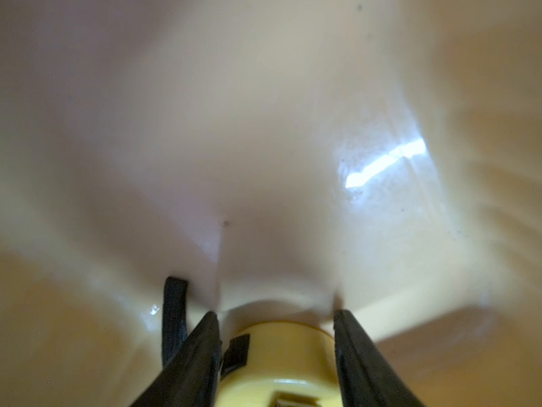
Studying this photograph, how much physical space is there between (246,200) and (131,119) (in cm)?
3.9

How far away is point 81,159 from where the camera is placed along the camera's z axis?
69 mm

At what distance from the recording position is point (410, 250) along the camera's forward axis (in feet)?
0.26

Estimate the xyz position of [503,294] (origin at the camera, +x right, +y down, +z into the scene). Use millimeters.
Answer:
(84, 31, 82)

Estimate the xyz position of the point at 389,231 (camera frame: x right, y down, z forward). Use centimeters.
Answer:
(4.0, 0.9, 7.7)

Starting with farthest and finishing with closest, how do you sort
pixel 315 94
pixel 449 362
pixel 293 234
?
1. pixel 449 362
2. pixel 293 234
3. pixel 315 94

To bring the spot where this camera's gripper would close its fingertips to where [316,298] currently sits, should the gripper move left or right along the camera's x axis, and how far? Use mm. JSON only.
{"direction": "right", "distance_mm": 18}

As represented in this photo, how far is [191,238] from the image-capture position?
82 millimetres

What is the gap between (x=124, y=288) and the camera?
0.313ft

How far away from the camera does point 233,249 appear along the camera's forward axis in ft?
0.27

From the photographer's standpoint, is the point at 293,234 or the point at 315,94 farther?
the point at 293,234

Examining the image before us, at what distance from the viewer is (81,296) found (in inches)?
3.64

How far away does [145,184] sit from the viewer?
2.84 inches

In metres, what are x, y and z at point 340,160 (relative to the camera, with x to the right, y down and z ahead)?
(0.020, -0.012, 0.066)

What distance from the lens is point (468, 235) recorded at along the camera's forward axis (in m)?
0.07

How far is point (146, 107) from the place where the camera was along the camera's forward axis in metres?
0.06

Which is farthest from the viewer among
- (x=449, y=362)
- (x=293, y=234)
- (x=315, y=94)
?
(x=449, y=362)

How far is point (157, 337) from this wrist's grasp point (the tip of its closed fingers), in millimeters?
54

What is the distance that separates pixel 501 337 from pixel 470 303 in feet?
0.05

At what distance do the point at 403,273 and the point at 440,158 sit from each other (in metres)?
0.04

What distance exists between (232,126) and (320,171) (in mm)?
28

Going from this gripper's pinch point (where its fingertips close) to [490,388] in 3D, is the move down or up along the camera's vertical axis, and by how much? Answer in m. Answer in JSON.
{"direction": "down", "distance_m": 0.018}

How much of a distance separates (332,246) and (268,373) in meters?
0.05

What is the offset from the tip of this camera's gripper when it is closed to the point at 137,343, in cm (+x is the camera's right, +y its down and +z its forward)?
(-6.0, 0.9, 0.5)

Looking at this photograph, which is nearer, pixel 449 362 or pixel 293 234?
pixel 293 234

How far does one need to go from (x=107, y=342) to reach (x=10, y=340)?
1.12 inches

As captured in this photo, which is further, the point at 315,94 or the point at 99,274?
the point at 99,274
